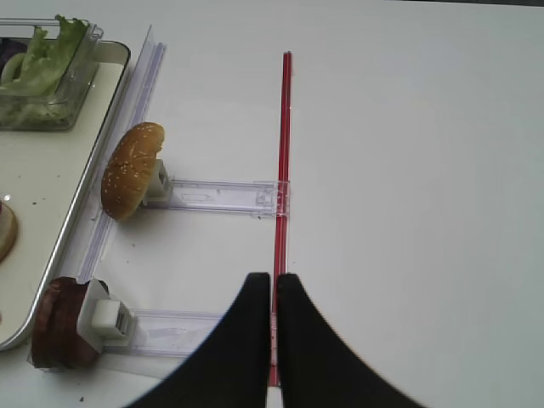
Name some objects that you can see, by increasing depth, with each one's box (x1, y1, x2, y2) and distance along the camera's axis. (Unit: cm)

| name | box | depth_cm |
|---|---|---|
| clear plastic strip | [104, 309, 222, 359] | 32.9 |
| red strip | [269, 52, 292, 387] | 36.5 |
| clear plastic strip | [142, 179, 286, 217] | 40.5 |
| metal tray | [0, 42, 131, 350] | 41.1 |
| clear plastic container | [0, 19, 103, 131] | 43.0 |
| green lettuce | [0, 15, 88, 128] | 44.0 |
| clear plastic strip | [77, 27, 166, 282] | 46.8 |

